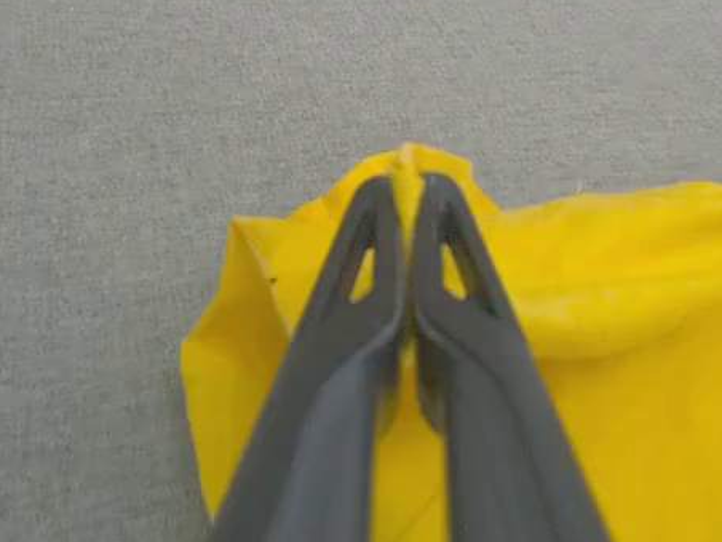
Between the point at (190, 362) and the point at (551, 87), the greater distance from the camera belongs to the point at (551, 87).
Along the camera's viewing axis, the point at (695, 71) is 30.7 cm out.
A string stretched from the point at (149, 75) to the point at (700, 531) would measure 21.3 cm.
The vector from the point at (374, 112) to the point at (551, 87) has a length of 7.2 cm.
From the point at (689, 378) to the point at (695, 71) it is 14.5 cm.
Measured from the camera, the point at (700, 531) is 19.9 cm away.
